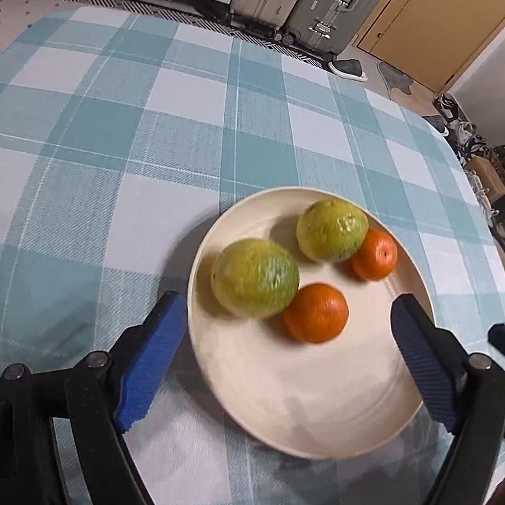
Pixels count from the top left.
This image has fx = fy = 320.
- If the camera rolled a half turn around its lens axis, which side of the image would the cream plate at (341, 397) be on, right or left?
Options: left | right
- left
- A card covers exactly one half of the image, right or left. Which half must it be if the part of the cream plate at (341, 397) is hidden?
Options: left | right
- right
